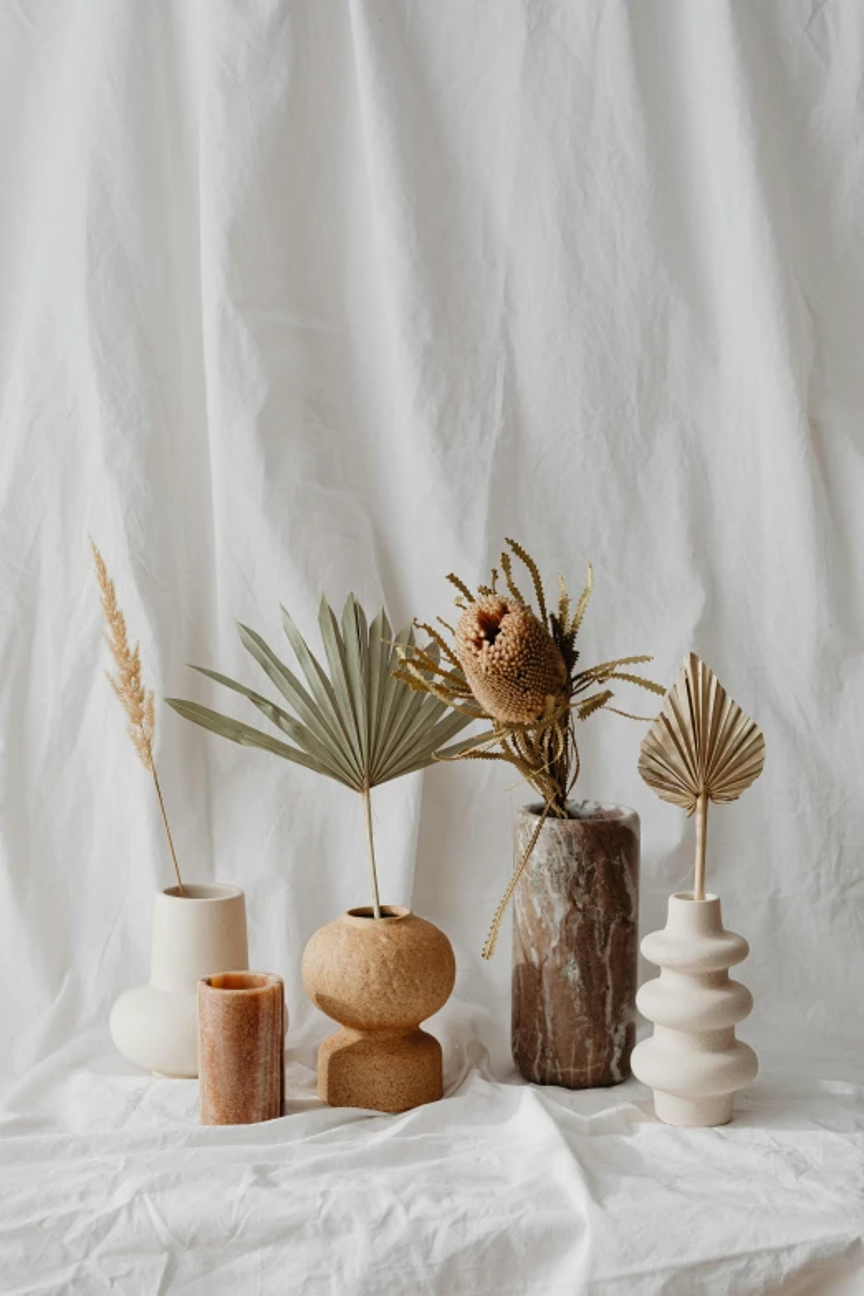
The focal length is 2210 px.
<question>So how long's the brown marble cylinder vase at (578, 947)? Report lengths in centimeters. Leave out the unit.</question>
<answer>21</answer>
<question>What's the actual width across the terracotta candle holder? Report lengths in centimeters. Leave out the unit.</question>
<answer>6</answer>
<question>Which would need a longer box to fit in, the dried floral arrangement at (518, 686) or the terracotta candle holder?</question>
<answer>dried floral arrangement</answer>
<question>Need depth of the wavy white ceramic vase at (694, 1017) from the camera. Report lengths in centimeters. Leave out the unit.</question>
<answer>150</answer>
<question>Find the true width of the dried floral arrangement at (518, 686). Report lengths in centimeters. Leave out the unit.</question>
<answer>17</answer>
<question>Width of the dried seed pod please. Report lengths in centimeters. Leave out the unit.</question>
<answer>6</answer>
